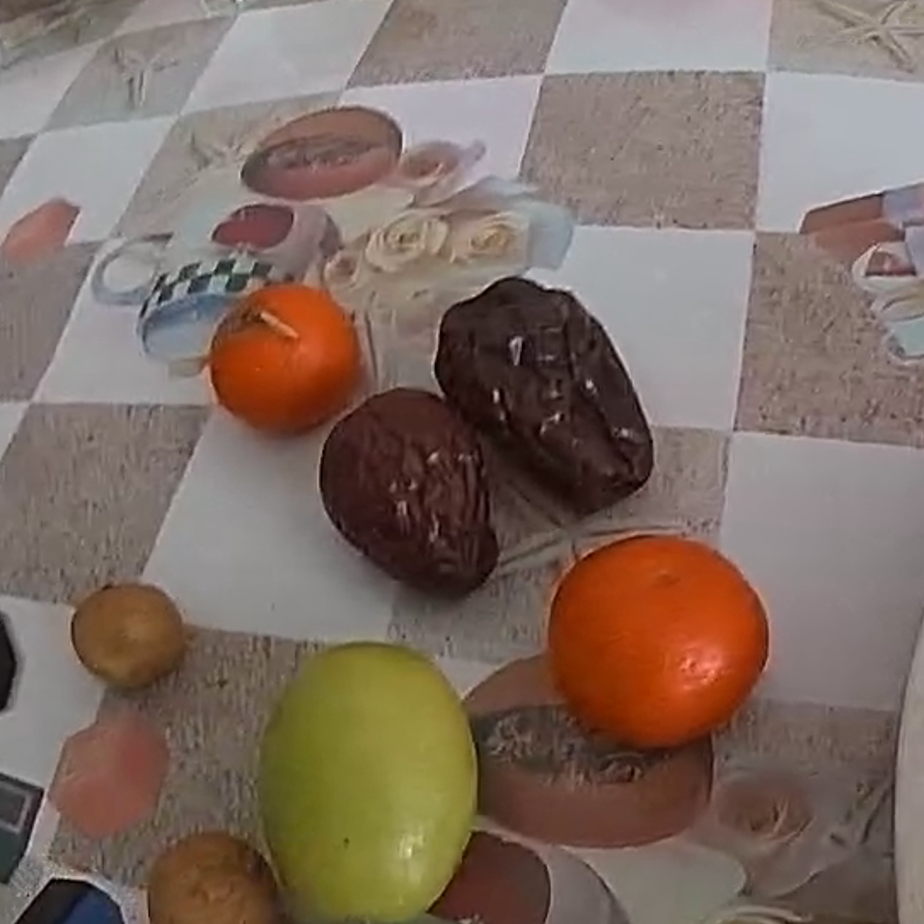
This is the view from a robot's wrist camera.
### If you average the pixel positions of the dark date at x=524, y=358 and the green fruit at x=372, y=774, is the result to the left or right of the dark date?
left

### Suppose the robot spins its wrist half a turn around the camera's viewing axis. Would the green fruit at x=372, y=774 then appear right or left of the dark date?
right

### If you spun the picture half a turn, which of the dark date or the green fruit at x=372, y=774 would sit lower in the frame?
the dark date

